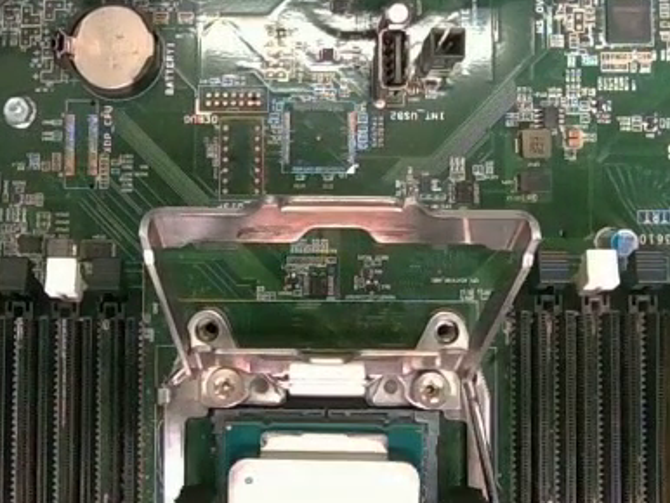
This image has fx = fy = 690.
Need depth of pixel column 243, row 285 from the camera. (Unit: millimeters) 162 millimeters
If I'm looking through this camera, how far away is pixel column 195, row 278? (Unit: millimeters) 162 millimeters
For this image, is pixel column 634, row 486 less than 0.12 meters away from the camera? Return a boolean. false
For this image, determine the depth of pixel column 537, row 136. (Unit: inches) 6.5 inches
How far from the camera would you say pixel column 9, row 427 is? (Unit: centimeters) 15.7 centimeters
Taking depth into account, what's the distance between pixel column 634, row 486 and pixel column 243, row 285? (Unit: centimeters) 10.1 centimeters
